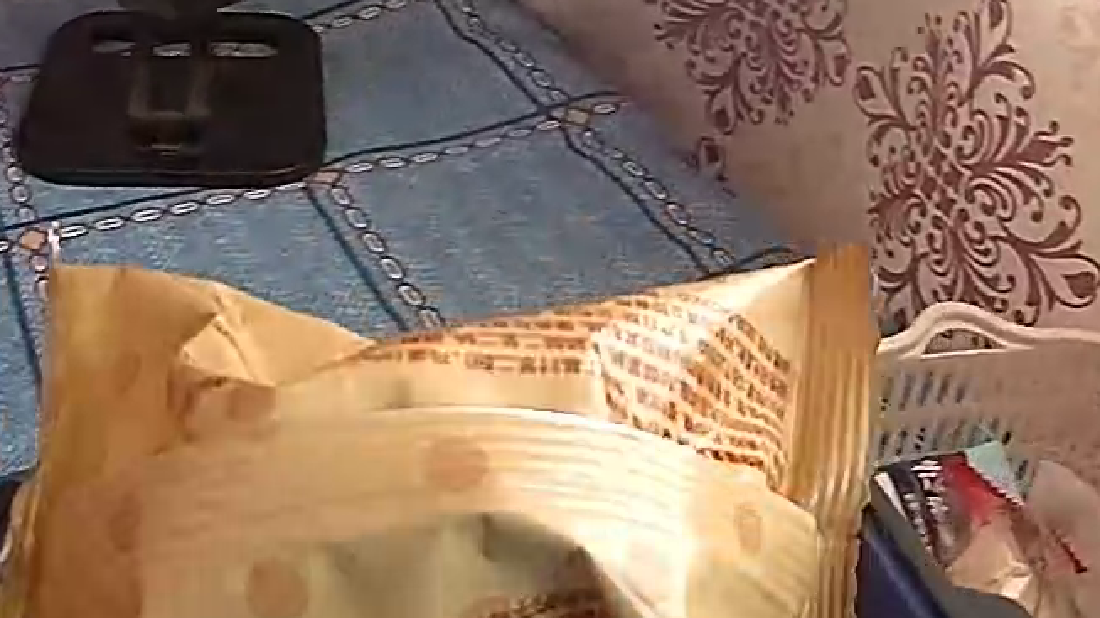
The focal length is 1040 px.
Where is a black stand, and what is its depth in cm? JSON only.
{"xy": [164, 88], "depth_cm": 43.1}
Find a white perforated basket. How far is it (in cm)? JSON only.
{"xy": [1080, 399], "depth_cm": 27.6}
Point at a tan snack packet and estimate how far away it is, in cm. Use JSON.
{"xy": [482, 588], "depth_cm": 8.0}
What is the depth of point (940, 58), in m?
0.348
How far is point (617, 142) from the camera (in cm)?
47.1
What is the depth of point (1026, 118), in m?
0.300
